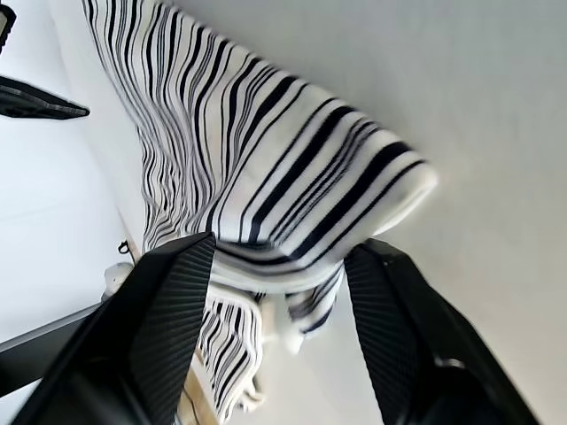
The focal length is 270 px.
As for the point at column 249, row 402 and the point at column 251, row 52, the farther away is the point at column 249, row 402.
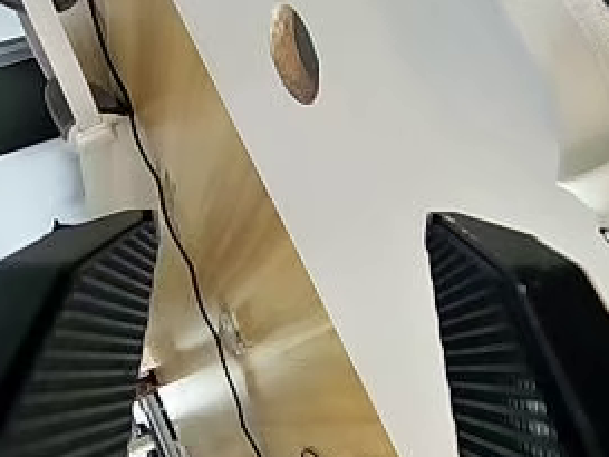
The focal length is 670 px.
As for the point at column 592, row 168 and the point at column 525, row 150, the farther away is the point at column 525, row 150.
